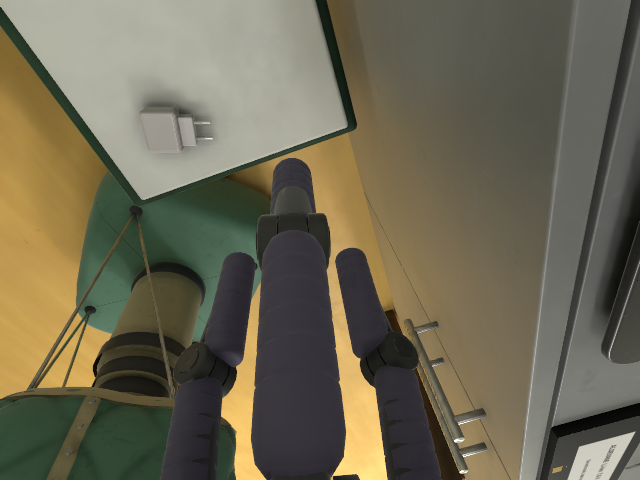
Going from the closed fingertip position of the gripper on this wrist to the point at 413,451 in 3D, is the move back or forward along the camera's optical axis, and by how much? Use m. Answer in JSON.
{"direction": "back", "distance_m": 0.045}

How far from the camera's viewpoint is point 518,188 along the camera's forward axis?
16.1 centimetres

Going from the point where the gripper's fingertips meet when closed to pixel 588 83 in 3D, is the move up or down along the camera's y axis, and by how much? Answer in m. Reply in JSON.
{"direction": "up", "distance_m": 0.057}

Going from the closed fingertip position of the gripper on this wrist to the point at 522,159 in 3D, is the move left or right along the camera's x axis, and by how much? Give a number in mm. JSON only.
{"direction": "right", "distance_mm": 99}

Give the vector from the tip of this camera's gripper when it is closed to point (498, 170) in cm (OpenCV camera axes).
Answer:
(10.1, -4.1, 4.1)

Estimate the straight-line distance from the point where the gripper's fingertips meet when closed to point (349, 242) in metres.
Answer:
0.99

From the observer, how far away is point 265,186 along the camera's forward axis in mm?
963

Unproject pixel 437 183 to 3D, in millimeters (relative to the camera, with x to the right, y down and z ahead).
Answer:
(96, -46, 277)

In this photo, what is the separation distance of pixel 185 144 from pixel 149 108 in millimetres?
53

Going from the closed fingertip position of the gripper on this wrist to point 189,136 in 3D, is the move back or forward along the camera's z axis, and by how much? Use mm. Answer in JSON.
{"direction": "forward", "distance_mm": 273}

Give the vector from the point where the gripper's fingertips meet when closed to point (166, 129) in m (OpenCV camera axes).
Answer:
(-0.168, -0.133, 0.260)

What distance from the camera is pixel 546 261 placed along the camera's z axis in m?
0.16

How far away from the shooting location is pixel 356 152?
781 millimetres

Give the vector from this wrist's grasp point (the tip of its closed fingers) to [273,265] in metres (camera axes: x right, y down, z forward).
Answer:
(0.001, 0.000, -0.066)

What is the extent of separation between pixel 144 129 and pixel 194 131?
0.178ft

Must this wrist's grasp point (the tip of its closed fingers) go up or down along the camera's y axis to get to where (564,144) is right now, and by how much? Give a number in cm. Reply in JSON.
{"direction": "up", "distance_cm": 4.0}

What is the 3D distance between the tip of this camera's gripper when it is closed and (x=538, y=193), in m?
0.11

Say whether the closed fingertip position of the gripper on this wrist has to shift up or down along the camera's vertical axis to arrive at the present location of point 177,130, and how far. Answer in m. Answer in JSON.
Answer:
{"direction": "up", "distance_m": 0.133}

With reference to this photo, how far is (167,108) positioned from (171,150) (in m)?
0.05

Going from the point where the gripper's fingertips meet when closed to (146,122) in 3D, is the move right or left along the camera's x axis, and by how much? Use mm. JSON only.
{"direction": "left", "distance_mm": 188}
